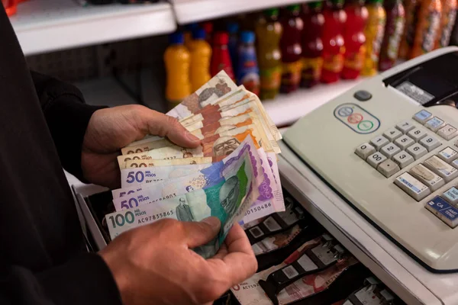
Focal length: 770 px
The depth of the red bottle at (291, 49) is 166 centimetres.
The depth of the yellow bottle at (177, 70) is 158 centimetres.
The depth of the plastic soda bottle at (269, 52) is 164 centimetres.
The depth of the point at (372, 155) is 103 centimetres.
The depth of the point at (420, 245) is 94 centimetres.
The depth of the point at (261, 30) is 163 centimetres.
